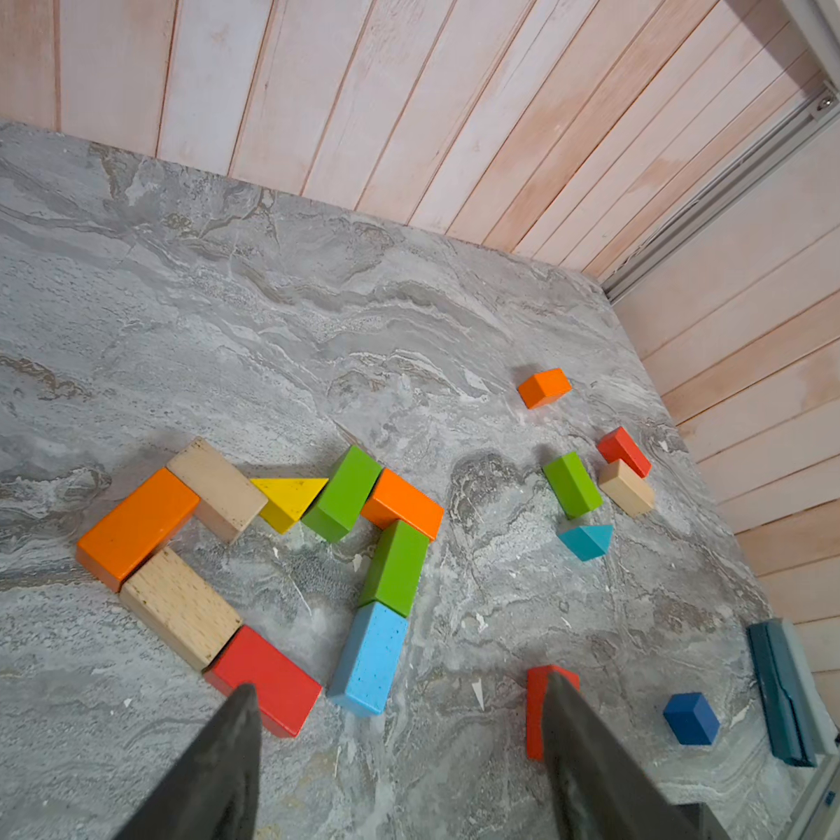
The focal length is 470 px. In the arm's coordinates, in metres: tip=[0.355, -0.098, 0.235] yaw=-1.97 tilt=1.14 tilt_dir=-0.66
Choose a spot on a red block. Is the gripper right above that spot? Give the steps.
Red block: pixel (253, 663)
Where the gripper would land: (201, 747)
Error right in the image ≈ 0.014 m
Error up in the image ≈ 0.035 m
Image right, in the arm's axes = (cos(yaw), sin(yaw)) = (cos(-1.97), sin(-1.97)) = (-0.389, -0.921)
Image up, in the arm's axes = (-sin(yaw), cos(yaw)) = (0.921, -0.389)
Move = error right * image right + error up * image up = 0.014 * (-0.389, -0.921) + 0.035 * (0.921, -0.389) = (0.027, -0.027) m
Goal = tip + move = (0.355, -0.098) + (0.027, -0.027) = (0.382, -0.125) m
Distance to move = sqrt(0.027^2 + (-0.027)^2) = 0.038 m
Lined up (within 0.02 m)? 0.038 >= 0.02, so no
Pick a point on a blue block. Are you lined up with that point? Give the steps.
Blue block: pixel (369, 660)
Where the gripper would land: (201, 747)
Error right in the image ≈ 0.085 m
Error up in the image ≈ 0.042 m
Image right, in the arm's axes = (cos(yaw), sin(yaw)) = (cos(-1.97), sin(-1.97)) = (-0.389, -0.921)
Image up, in the arm's axes = (-sin(yaw), cos(yaw)) = (0.921, -0.389)
Move = error right * image right + error up * image up = 0.085 * (-0.389, -0.921) + 0.042 * (0.921, -0.389) = (0.006, -0.095) m
Goal = tip + move = (0.355, -0.098) + (0.006, -0.095) = (0.361, -0.193) m
Distance to move = sqrt(0.006^2 + (-0.095)^2) = 0.095 m
Lined up (within 0.02 m)? 0.095 >= 0.02, so no
